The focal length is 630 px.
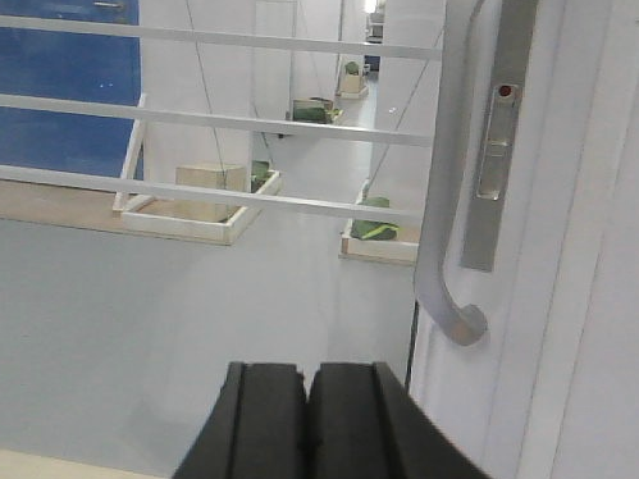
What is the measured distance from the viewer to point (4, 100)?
0.58m

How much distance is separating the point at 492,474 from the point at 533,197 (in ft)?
0.91

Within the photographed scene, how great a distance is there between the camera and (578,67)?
49.4 cm

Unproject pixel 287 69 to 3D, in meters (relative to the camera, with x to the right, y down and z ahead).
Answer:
(-0.027, -0.141, 0.528)

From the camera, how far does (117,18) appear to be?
21.56 inches

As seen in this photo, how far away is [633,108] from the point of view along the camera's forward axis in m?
0.51

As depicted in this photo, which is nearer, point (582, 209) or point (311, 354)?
point (582, 209)

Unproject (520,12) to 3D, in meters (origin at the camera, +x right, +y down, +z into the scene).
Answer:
(0.148, -0.168, 0.477)

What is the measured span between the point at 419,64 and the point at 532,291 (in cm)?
22.0

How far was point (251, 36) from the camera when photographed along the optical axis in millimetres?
517

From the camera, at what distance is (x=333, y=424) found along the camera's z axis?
97 mm

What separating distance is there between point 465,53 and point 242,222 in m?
0.24

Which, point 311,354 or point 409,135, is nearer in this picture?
point 409,135

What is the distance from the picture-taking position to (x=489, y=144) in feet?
1.69

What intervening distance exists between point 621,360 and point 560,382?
56 mm

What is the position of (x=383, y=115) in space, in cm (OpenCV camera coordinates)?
(5.3, -10.3, 53.3)

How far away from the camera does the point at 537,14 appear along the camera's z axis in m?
0.48

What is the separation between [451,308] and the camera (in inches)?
20.75

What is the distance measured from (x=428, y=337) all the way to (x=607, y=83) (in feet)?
0.85

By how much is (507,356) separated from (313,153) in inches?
10.07
